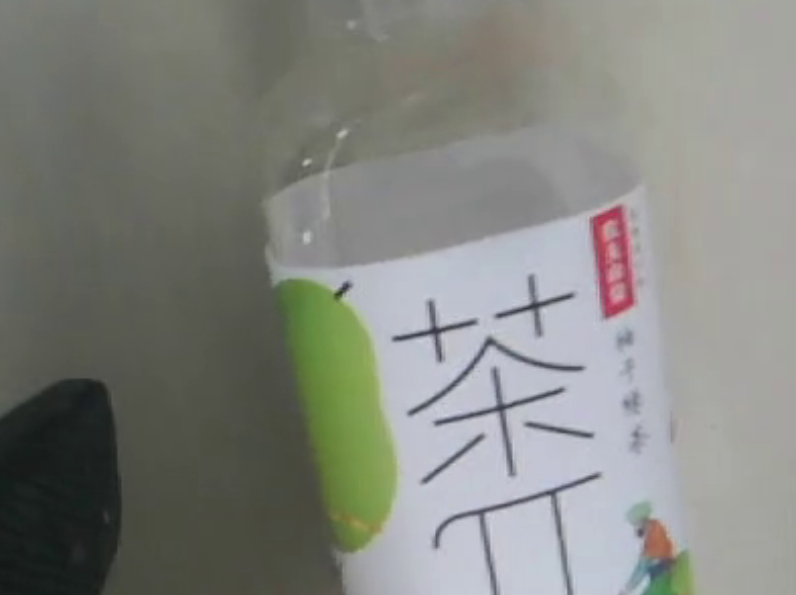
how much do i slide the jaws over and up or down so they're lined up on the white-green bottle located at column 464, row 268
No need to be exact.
0 centimetres left / 1 centimetre up
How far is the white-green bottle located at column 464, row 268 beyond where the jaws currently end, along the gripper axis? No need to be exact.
3 centimetres
